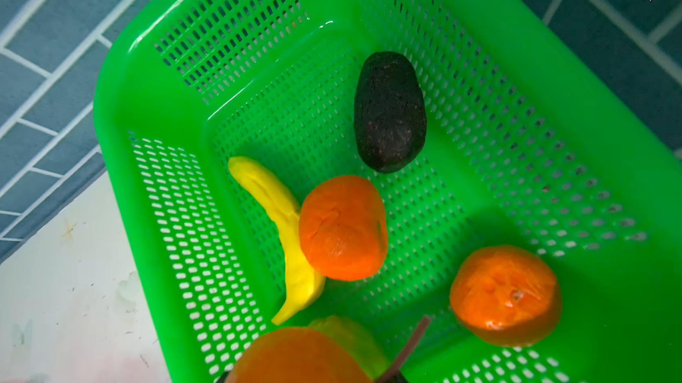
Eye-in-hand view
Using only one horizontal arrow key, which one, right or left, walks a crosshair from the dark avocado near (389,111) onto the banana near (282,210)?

left

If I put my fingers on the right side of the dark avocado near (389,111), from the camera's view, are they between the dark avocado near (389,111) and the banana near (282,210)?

no

